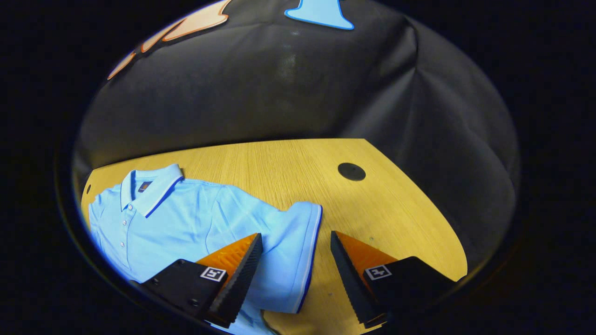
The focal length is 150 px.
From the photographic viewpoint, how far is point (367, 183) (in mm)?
221

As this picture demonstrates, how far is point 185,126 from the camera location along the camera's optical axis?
228mm

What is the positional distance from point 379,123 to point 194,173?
518 millimetres

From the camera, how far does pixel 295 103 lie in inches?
11.22

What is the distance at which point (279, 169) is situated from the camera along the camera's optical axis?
0.750 ft

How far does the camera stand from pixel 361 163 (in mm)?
266

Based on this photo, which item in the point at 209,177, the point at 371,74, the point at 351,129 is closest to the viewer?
the point at 209,177

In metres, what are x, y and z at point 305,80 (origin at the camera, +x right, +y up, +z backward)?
(0.014, 0.211, -0.251)

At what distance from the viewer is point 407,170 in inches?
20.63

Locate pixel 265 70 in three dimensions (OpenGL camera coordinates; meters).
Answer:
(-0.062, 0.213, -0.210)

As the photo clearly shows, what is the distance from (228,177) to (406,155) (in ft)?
2.099

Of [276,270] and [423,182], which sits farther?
[423,182]

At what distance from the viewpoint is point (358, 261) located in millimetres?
80

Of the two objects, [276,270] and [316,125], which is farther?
[316,125]

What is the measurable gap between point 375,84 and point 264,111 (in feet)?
1.046

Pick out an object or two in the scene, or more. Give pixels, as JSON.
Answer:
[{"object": "light-blue polo shirt", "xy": [186, 223]}]

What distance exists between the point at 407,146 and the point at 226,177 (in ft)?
2.087

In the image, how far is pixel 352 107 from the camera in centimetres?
34.4
